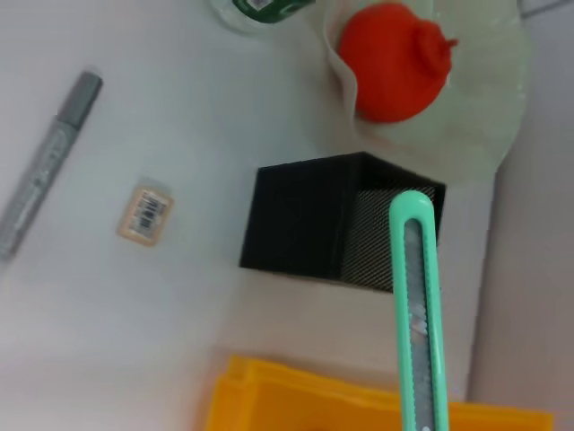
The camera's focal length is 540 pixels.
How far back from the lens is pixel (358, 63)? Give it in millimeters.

393

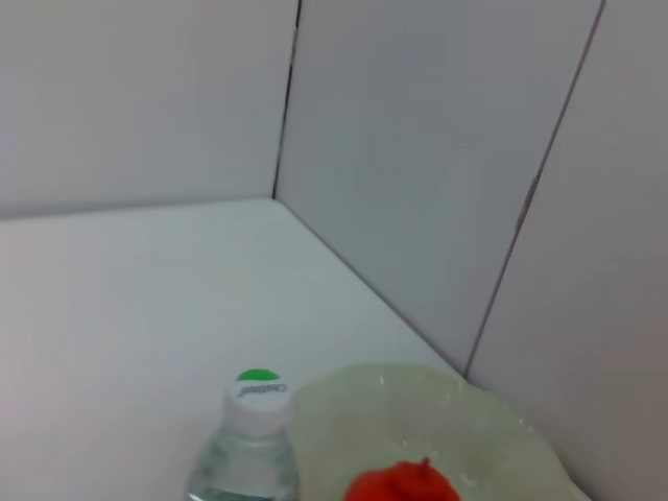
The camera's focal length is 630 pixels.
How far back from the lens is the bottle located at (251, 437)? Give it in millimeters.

297

